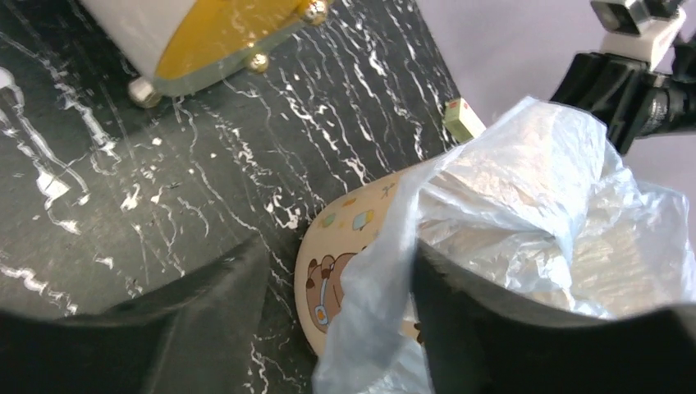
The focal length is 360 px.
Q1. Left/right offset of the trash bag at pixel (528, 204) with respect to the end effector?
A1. right 0.092 m

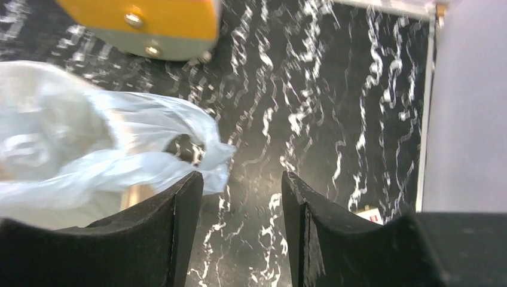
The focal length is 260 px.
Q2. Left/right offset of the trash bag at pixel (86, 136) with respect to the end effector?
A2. left 0.165 m

